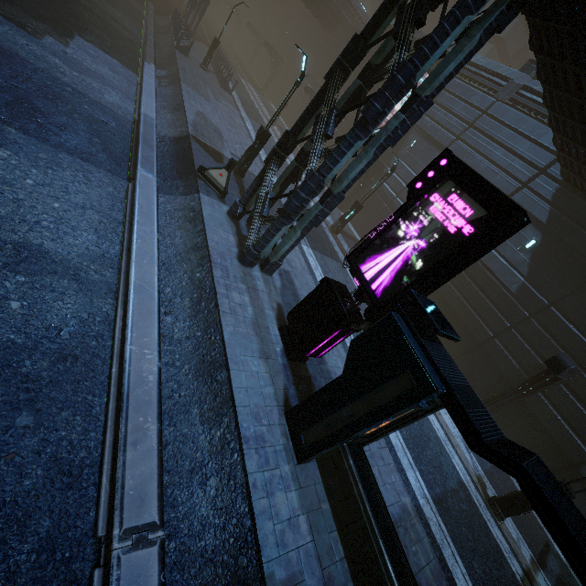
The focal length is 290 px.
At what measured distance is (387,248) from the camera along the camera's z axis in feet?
22.5

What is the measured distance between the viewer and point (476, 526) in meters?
9.00

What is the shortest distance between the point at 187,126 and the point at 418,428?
16.7 metres

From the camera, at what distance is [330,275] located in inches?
564

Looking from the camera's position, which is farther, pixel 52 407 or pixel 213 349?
pixel 213 349

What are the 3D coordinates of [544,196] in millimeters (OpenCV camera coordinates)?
(13202, -5074, 15391)

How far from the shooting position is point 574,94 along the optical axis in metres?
9.20

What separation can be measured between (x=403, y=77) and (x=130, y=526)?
969cm

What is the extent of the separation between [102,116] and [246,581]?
15.4 m

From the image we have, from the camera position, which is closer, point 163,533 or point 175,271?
point 163,533

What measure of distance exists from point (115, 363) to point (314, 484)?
4791mm

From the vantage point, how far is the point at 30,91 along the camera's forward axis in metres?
9.88

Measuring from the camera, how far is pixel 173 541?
4801mm

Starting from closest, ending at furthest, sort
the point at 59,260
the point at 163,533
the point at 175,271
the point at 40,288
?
the point at 163,533 < the point at 40,288 < the point at 59,260 < the point at 175,271

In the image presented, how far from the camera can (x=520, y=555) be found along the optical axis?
959 centimetres

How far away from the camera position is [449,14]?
6.01 m

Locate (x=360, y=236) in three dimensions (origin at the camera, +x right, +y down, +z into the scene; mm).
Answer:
(5559, -4652, 24203)

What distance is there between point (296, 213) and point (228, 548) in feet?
25.0

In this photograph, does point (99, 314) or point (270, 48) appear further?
point (270, 48)

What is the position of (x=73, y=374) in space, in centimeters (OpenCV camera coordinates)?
(-410, 153, 548)

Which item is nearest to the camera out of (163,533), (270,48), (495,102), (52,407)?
(163,533)

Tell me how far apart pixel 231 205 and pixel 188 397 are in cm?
805

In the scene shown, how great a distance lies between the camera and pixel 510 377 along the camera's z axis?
14.6 meters
